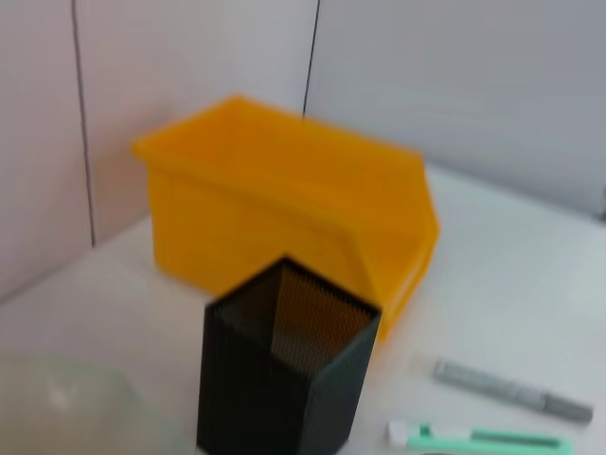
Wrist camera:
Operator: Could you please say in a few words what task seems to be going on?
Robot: Possibly tidying up stationery items.
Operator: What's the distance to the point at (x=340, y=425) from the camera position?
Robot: 34.9 cm
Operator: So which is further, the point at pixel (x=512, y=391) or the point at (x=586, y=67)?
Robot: The point at (x=586, y=67)
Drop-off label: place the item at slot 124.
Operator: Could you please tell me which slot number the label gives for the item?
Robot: The label gives slot 124.
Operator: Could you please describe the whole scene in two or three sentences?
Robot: A yellow-orange plastic bin and a black mesh container stand on a white surface with pale panels behind them. To the right lie a grey pen-like object and a slim green and white item. A pale, blurry object is partly visible in the lower left corner.
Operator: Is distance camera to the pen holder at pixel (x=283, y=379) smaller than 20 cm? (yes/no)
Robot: No
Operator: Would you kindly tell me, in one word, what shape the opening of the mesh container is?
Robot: Square
